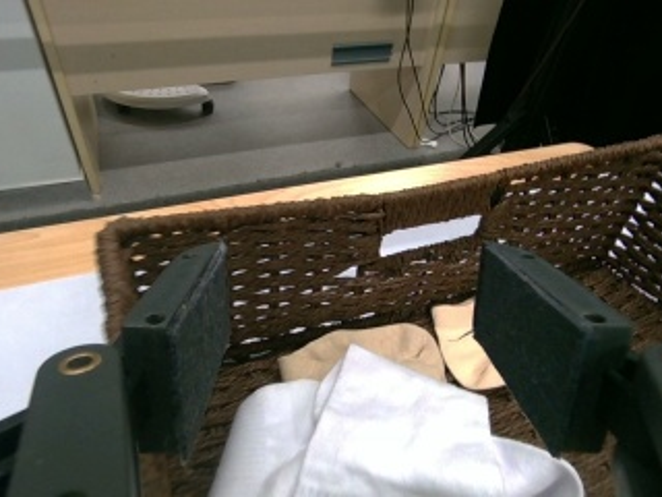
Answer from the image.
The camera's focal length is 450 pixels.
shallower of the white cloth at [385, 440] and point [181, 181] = the white cloth at [385, 440]
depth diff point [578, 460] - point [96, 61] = -91.4 cm
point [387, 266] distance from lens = 29.1 cm
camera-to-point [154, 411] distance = 7.1 cm
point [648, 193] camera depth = 34.6 cm
